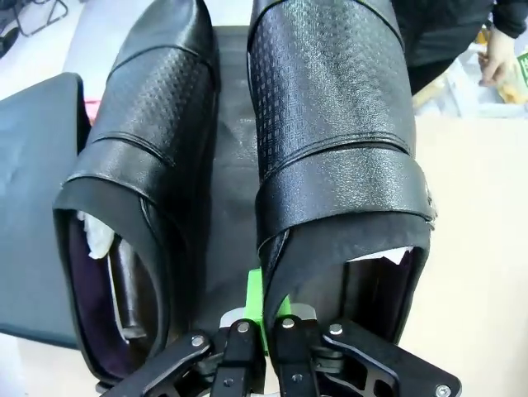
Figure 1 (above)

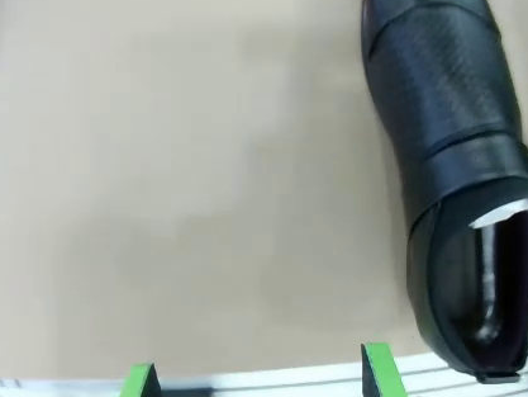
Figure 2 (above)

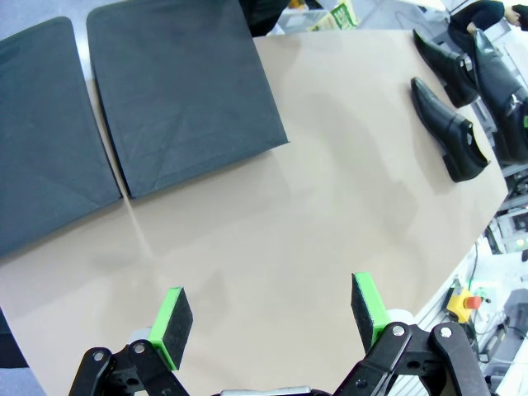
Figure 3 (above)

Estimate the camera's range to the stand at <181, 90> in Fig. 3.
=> Approximately 33.2 cm
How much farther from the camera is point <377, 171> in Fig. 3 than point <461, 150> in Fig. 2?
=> 32.0 cm
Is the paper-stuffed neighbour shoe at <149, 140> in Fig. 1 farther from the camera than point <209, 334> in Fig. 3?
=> No
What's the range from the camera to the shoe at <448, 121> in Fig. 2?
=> Approximately 21.3 cm
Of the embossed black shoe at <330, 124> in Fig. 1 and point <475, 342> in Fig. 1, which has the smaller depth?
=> The embossed black shoe at <330, 124> in Fig. 1
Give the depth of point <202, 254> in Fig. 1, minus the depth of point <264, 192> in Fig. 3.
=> -21.0 cm
